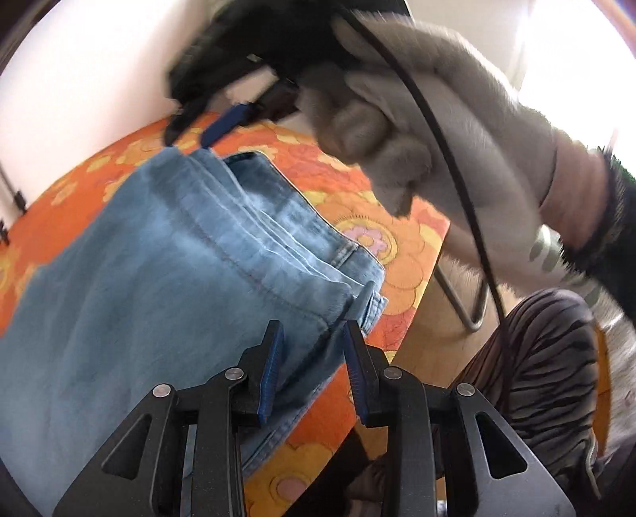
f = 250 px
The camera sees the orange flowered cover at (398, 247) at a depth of 22 cm.
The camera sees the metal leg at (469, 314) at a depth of 62 cm.
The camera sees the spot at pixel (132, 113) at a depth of 37 cm.
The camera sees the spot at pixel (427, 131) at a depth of 7 cm.
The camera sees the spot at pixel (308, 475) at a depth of 10 cm.
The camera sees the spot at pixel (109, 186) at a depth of 26 cm.
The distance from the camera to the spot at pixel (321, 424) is 12 cm.
